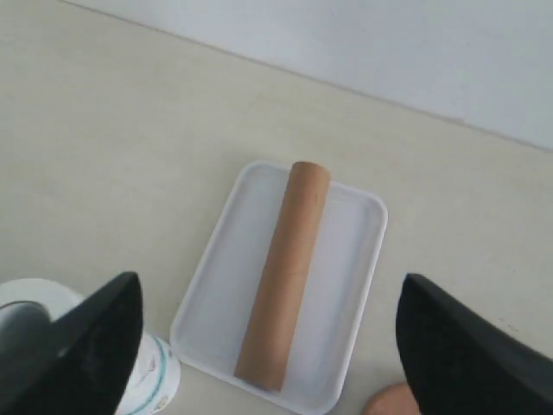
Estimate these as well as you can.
### fingertips to the tray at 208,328, forward component along the gripper's pointing direction only?
[A] 58.9cm [B] 30.2cm
B

### The gripper must shift which way to line up with the paper towel roll at 152,385, left or right?
[A] right [B] left
B

### How much more forward travel do the fingers need to be level with the paper towel roll at 152,385?
[A] 8.6cm [B] 20.4cm [C] 13.3cm [D] 5.6cm
B

### lateral delta fingertips to the tray
[A] 7.2cm to the right [B] 7.2cm to the left
B

